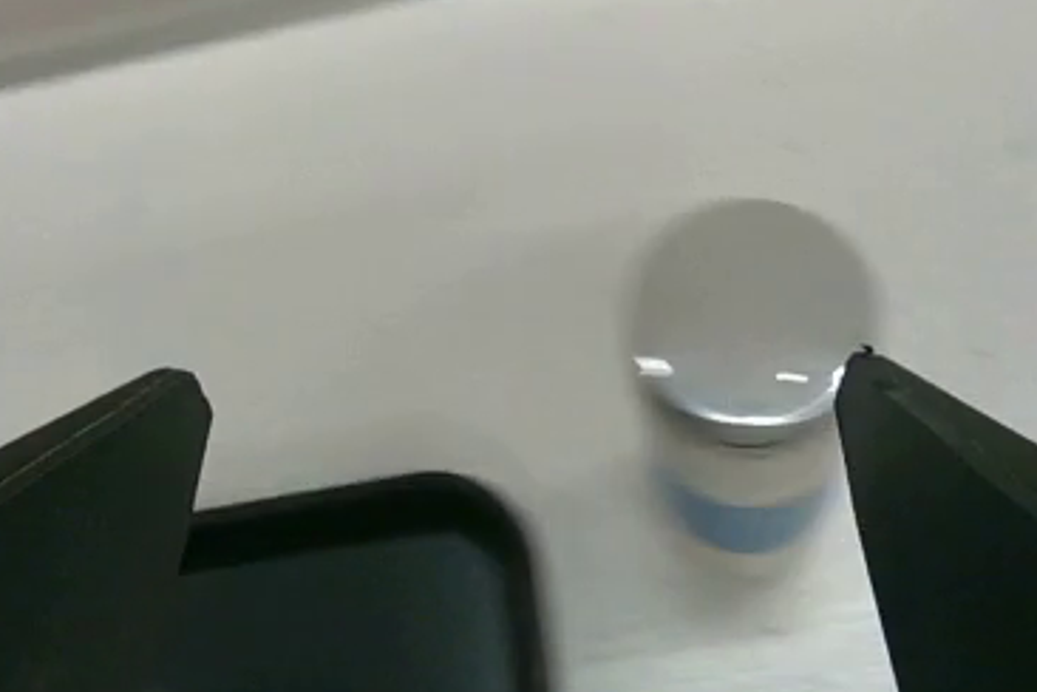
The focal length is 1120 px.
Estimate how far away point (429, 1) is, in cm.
52.7
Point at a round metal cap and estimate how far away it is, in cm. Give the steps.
Position in the image: (755, 307)
Opposite edges: (687, 419), (806, 212)
Span in the image = sqrt((806 - 687)^2 + (419 - 212)^2) = 239 px
True span ≈ 5.8 cm
Depth = focal length * true span / span in the image = 1120 * 5.8 / 239 = 27.2 cm
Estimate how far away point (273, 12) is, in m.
0.535
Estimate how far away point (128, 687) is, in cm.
12.7
